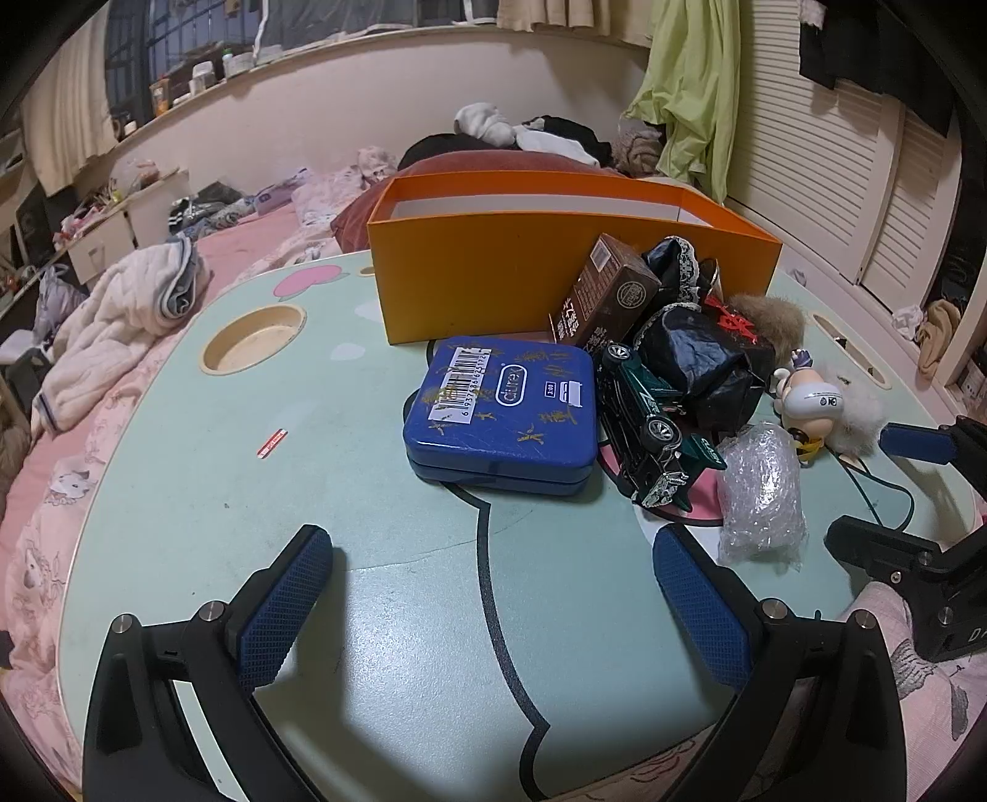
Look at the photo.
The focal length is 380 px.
Q1. Please work out how wide the blue tin at 501,413 is. Use a full sentence.
A1. In reality, the blue tin at 501,413 is 63 millimeters wide.

Q2. the depth at the orange box at 478,255? Use a full sentence.
A2. The camera is separated from the orange box at 478,255 by 161 millimeters.

Q3. Estimate the distance that separates the blue tin at 501,413 and the orange box at 478,255. Use a full sentence.
A3. The blue tin at 501,413 and the orange box at 478,255 are 81 millimeters apart.

Q4. Estimate depth: the blue tin at 501,413. Use a full sentence.
A4. Looking through the camera, the blue tin at 501,413 is about 126 millimeters away.

